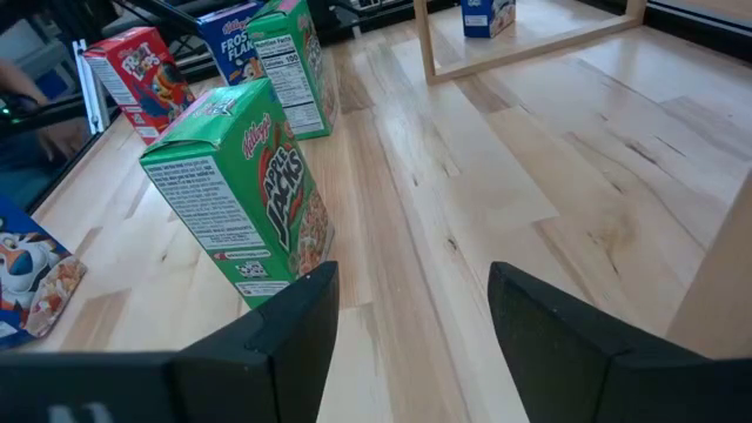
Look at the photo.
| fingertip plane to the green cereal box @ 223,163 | 7.1 cm. |
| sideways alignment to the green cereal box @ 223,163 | 8.1 cm left. |
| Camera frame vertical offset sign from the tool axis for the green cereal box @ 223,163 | Up. |
